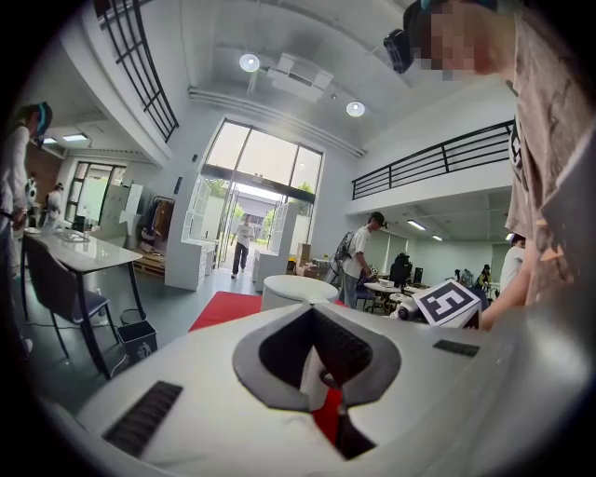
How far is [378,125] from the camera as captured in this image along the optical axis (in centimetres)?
349.2

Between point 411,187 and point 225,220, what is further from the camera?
point 225,220

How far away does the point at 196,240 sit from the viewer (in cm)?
216.3

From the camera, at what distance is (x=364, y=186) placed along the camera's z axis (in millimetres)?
3893

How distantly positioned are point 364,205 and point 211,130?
14.807 feet

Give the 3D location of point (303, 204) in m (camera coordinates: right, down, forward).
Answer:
(-0.020, -0.893, 3.984)

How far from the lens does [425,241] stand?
5.117 m

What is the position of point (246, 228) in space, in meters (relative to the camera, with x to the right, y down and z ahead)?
(-1.526, -0.177, 3.558)

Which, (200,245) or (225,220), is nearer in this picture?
(200,245)

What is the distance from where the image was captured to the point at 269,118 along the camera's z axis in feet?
10.425

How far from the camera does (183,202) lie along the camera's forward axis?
1.670 meters

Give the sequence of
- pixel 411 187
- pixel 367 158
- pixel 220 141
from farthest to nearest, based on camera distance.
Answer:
pixel 367 158 > pixel 220 141 > pixel 411 187

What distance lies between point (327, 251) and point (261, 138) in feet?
12.572

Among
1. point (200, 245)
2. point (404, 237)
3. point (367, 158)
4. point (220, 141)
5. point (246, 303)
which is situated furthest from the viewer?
point (404, 237)

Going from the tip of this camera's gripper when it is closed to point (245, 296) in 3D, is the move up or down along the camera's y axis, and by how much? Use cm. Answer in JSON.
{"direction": "down", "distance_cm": 21.4}

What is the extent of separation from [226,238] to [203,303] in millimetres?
2225

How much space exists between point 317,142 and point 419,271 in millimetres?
6776

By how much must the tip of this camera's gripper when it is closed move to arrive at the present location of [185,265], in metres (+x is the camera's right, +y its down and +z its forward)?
(-1.702, 0.388, 1.531)

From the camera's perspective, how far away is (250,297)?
21.97 inches

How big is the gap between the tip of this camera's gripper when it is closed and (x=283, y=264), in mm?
2519

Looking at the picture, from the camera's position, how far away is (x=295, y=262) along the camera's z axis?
3.437 meters

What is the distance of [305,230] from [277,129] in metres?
3.012

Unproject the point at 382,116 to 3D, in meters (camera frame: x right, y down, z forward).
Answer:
(2.370, -3.590, 3.149)

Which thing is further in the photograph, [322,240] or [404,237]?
[404,237]

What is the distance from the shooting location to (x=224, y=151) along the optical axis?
3.110 m

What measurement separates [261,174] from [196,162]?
1.654m

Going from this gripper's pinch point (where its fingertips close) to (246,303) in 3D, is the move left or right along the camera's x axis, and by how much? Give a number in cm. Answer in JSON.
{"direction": "left", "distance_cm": 23.7}
